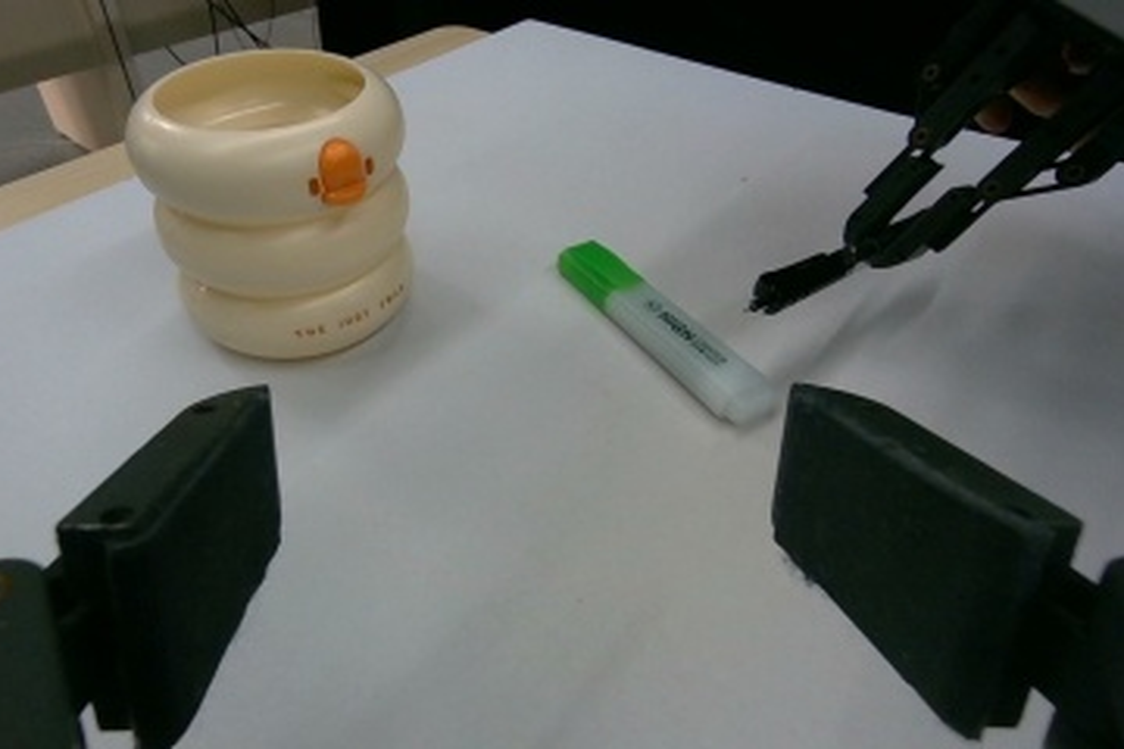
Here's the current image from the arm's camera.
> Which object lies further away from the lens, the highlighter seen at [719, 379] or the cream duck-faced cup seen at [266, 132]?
That would be the highlighter.
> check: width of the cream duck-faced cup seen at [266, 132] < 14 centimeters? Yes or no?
yes
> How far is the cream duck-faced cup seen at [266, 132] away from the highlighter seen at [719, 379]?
Roughly 18.6 centimeters in a straight line.
